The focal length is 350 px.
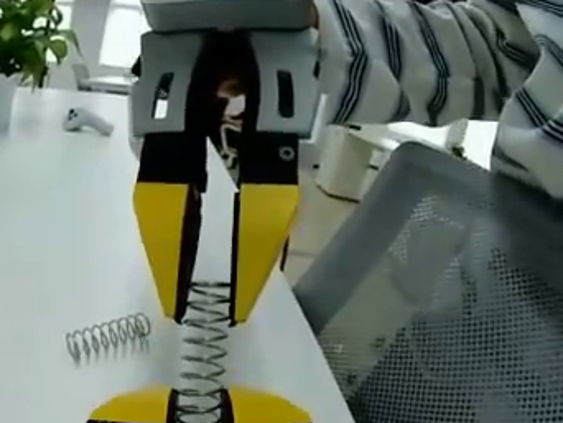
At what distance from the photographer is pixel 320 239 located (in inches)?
106.84

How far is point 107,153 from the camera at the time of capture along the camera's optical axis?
1.809ft

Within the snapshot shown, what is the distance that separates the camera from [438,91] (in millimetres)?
273

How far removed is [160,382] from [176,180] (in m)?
0.12

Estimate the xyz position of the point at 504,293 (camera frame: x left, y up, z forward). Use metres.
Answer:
(-0.156, -0.052, 0.198)

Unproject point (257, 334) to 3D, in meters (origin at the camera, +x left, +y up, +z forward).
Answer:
(0.015, -0.086, 0.233)

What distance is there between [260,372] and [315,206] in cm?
331.8

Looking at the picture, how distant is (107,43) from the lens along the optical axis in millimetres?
4184

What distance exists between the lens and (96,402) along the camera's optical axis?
0.452 feet

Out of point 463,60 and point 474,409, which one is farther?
point 463,60

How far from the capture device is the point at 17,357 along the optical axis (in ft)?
0.45

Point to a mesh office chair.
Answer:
[479, 362]

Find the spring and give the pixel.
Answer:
[203, 356]

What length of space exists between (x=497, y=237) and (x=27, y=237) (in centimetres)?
38.3

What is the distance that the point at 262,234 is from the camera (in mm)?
113

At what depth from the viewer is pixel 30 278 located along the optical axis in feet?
0.66

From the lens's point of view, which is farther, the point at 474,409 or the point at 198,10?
the point at 474,409

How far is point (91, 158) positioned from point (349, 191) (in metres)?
3.50

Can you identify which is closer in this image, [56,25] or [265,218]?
[265,218]
